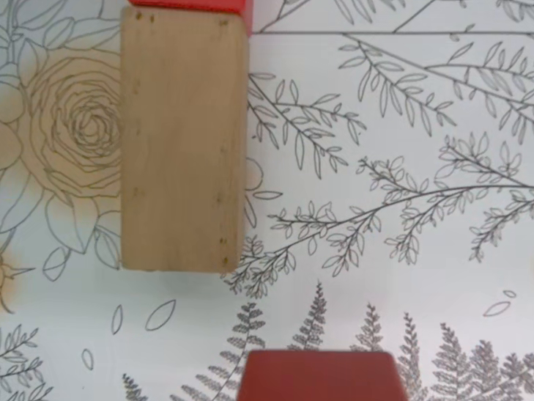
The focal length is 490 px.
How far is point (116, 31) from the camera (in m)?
0.144
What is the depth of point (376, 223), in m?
0.157
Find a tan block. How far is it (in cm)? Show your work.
Pixel: (180, 48)
Endpoints: (121, 139), (245, 139)
Size in pixels = 245 - 121 = 124 px
Physical size: about 3.0 cm
Distance = focal length * physical size / size in pixels = 490 * 3.0 / 124 = 11.9 cm
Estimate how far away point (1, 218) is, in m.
0.149
